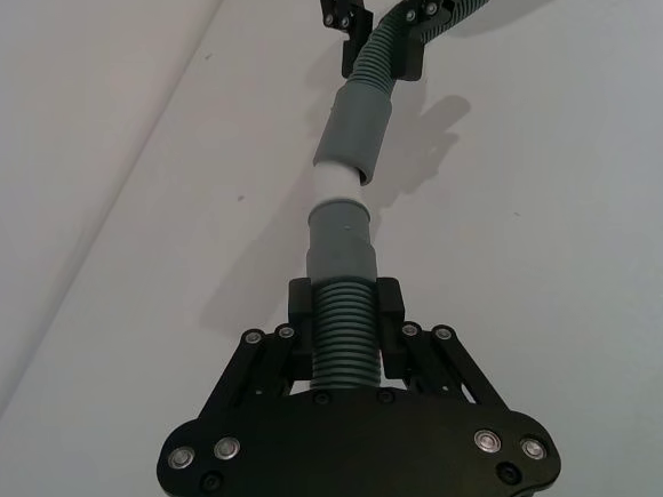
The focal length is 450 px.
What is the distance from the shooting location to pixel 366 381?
0.14m

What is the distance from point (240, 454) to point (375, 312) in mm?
70

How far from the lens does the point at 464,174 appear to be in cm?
24.8

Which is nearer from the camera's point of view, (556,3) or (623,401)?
(623,401)

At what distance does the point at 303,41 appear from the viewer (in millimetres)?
443

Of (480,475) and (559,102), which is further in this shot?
(559,102)

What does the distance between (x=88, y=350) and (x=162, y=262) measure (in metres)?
0.07

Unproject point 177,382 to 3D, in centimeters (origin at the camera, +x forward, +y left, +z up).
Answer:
(22.8, 7.8, -6.8)

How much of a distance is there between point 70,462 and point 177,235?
14.4 cm

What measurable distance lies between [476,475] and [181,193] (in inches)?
11.94

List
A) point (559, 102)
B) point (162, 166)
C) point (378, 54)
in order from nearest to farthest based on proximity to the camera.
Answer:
point (378, 54)
point (559, 102)
point (162, 166)

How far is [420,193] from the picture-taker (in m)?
0.25

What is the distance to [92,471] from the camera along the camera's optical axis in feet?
0.75

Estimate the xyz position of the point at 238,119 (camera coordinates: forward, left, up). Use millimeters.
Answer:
(394, 82, 114)

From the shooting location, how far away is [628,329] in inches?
6.54

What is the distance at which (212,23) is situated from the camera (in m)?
0.60

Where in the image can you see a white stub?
(340, 182)

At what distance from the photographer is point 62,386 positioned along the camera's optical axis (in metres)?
0.27
